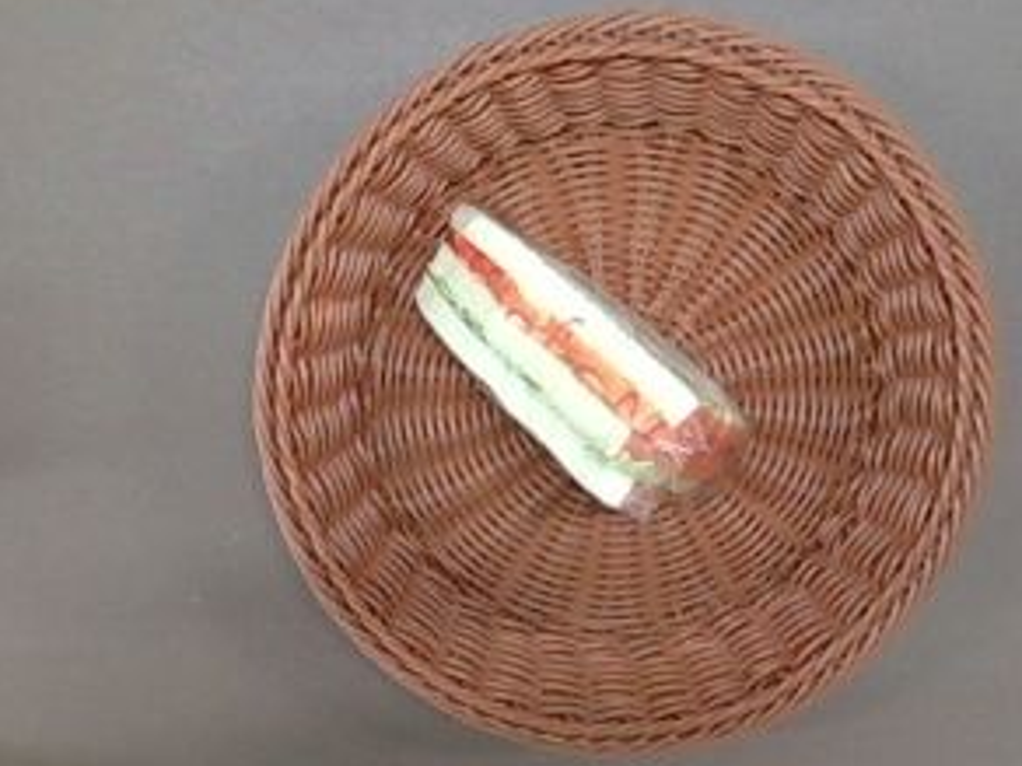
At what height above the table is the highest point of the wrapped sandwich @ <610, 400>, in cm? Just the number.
12.8

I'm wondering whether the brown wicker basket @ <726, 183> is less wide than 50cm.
yes

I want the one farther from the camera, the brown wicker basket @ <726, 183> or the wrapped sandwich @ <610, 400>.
brown wicker basket

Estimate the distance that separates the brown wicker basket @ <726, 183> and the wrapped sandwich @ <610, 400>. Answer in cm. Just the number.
13.9

